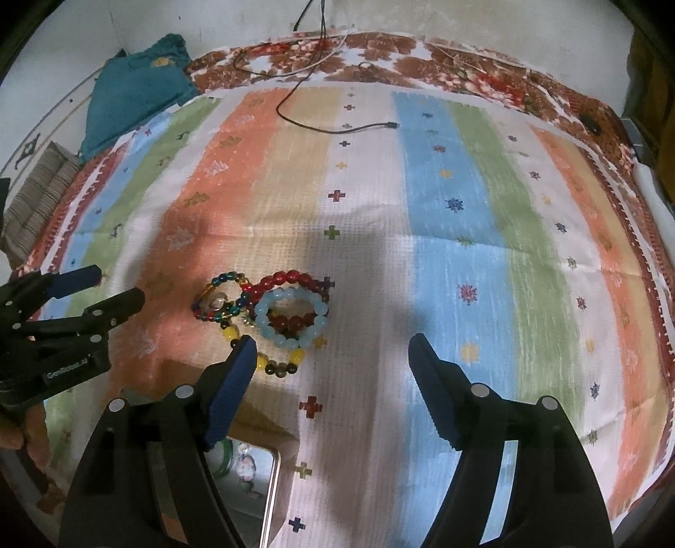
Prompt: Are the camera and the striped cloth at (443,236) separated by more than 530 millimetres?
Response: Nope.

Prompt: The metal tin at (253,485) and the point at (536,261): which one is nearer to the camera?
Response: metal tin at (253,485)

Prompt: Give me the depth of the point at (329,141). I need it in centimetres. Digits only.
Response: 34.8

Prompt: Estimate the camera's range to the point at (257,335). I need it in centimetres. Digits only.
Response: 22.6

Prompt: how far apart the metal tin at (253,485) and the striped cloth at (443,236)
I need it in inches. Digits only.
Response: 12.0

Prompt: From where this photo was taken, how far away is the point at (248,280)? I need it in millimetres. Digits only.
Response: 252

